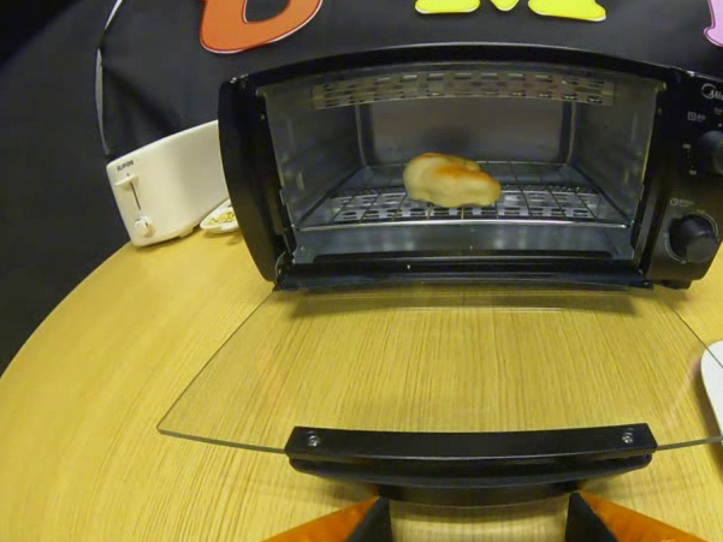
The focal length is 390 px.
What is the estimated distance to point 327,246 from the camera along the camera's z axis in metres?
0.284

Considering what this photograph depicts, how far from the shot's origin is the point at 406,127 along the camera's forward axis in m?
0.419

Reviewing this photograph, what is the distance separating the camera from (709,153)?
0.473 ft

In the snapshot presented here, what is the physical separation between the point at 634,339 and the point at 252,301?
0.284m

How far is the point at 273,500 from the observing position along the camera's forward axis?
0.493ft

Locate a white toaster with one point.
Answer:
(164,180)

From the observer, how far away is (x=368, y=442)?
0.124 m

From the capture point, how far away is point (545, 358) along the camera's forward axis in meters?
0.191

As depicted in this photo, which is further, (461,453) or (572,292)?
(572,292)

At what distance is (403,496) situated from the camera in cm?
12.5

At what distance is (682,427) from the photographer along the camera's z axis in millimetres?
123

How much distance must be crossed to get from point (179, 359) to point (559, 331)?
10.60 inches

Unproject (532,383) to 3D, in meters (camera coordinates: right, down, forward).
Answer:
(0.087, 0.066, 0.177)

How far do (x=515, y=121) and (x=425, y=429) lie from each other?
14.71 inches

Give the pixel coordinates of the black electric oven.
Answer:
[681,186]

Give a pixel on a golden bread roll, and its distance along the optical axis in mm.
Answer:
[449,180], 262 mm

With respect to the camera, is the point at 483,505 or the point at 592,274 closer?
the point at 483,505

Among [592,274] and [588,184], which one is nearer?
[592,274]

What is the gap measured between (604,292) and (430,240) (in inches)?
5.21

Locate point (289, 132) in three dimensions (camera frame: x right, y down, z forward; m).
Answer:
(-0.059, -0.115, 0.265)
